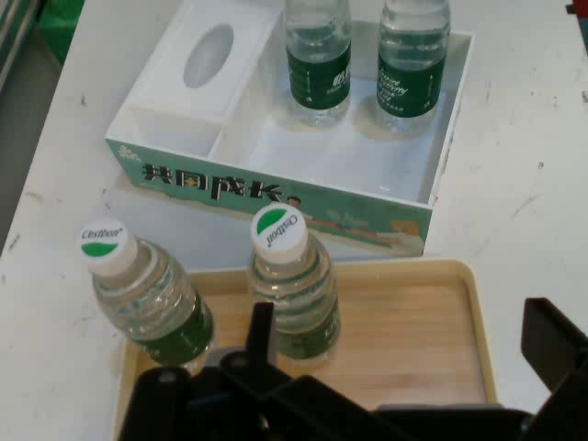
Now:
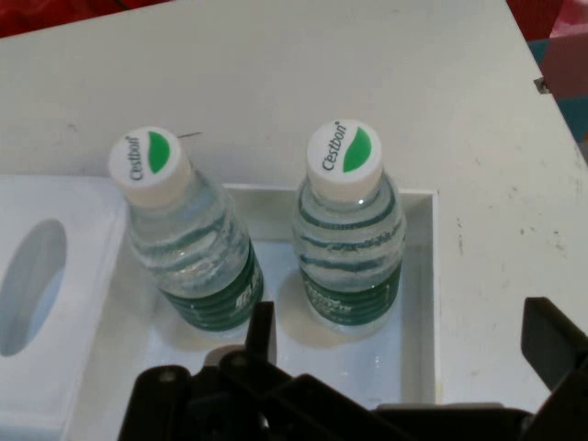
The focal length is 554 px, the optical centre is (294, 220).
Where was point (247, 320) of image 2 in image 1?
[335, 106]
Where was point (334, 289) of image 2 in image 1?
[398, 68]
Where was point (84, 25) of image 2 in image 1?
out of view
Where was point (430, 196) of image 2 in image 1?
[469, 38]
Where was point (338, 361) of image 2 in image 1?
[388, 149]
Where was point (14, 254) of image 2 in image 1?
[199, 40]
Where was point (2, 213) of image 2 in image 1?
[195, 16]
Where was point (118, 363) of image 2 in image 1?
[251, 116]
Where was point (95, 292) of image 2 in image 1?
[248, 63]
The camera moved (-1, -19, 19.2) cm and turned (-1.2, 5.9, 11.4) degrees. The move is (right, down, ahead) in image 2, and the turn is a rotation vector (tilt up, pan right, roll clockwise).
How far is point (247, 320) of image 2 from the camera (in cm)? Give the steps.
Match in image 1: (335, 106)
Lens distortion: small
With the camera's turn undone = (335, 106) rotated by (1.2, -5.9, -11.4) degrees = (254, 94)
Disparity in y = 94 - 320 = -226 px
Pixels from centre = 94 - 220 = -126 px
Depth = (focal length * move down - pixels from centre * move ahead) / disparity = (554 * (-19) - (-126) * 19.2) / (-226) = (-10526 - (-2419.2)) / (-226) = -8106.8 / (-226) = 35.9 cm
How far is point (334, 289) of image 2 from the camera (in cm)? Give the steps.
Match in image 1: (398, 68)
Lens distortion: small
With the camera's turn undone = (398, 68) rotated by (1.2, -5.9, -11.4) degrees = (308, 45)
Disparity in y = 45 - 289 = -244 px
Pixels from centre = 45 - 220 = -175 px
Depth = (focal length * move down - pixels from centre * move ahead) / disparity = (554 * (-19) - (-175) * 19.2) / (-244) = (-10526 - (-3360)) / (-244) = -7166 / (-244) = 29.4 cm
